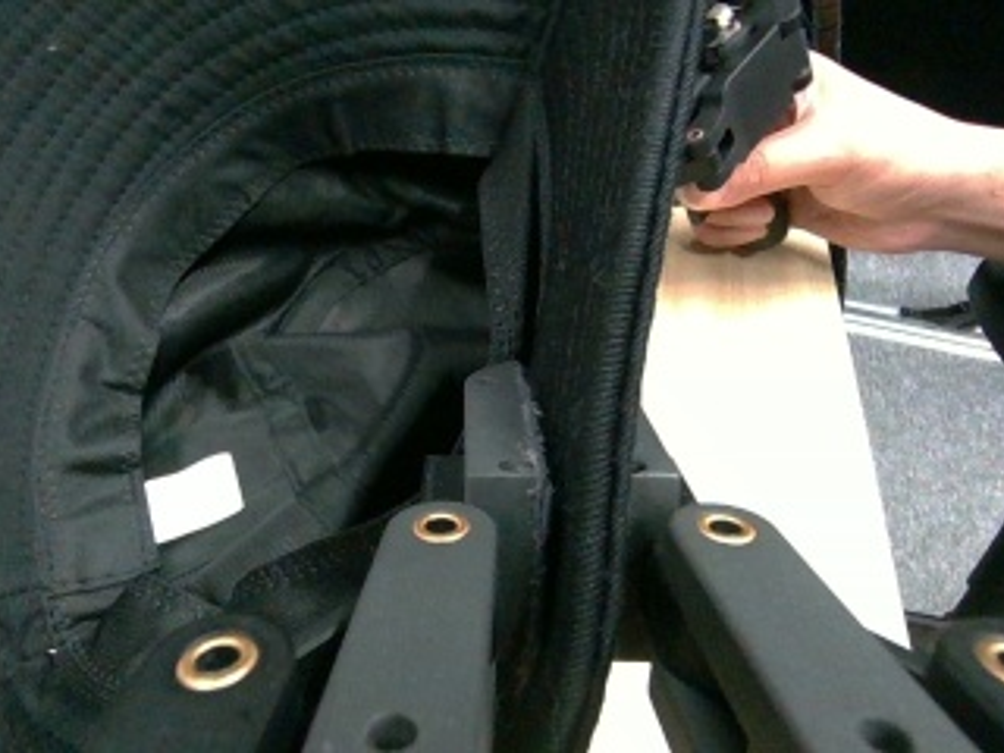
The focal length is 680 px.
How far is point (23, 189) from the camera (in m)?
0.206
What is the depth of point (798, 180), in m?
0.252
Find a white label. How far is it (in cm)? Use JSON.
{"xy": [192, 497], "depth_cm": 22.6}
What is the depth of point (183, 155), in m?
0.227
